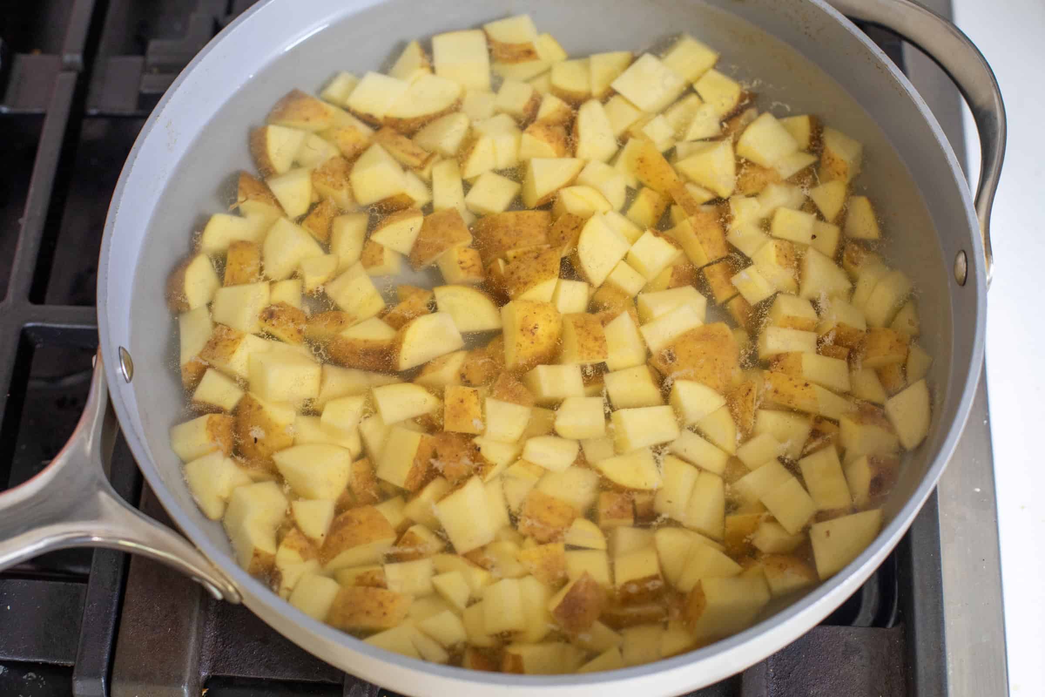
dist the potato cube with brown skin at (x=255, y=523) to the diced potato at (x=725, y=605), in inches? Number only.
6.2
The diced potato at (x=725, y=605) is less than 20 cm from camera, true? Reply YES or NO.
NO.
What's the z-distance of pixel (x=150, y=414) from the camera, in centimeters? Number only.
39.8
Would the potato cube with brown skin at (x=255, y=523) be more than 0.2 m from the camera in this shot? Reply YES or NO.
YES.
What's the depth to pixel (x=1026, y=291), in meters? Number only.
0.480
